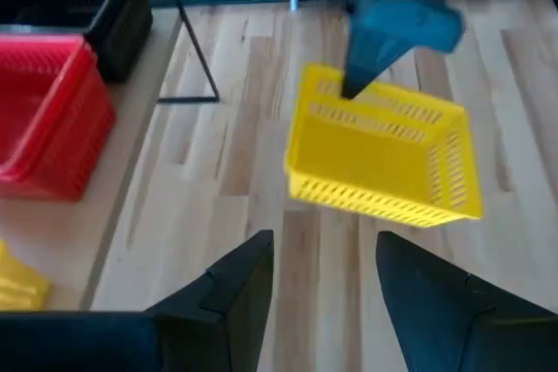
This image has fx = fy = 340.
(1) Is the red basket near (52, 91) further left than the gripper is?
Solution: Yes
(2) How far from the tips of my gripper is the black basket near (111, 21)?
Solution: About 27.3 centimetres.
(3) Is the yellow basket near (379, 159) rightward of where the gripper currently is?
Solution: Yes
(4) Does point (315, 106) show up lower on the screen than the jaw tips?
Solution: No.
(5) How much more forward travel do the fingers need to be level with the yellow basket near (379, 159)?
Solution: About 19.7 centimetres.
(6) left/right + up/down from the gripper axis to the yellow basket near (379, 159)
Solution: Move 6.0 centimetres right and 2.3 centimetres down.
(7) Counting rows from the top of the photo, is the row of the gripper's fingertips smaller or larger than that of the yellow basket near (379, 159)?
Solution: The row number is larger for the gripper's fingertips.
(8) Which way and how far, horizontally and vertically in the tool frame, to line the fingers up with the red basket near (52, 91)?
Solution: It's 17.0 centimetres left and 4.2 centimetres up.
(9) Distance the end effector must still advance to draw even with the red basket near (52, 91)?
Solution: 12.3 centimetres ahead.
